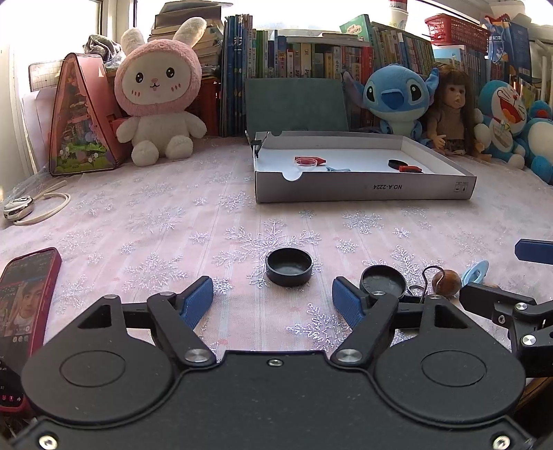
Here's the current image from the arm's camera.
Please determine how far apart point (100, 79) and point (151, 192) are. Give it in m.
approx 0.328 m
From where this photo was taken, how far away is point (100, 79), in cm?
Roughly 38.2 cm.
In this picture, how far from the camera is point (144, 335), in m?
The depth is 0.128 m.
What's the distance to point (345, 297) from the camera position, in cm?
The depth is 12.6 cm.
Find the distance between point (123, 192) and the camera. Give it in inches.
Around 12.1 in.
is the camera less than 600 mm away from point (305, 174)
yes
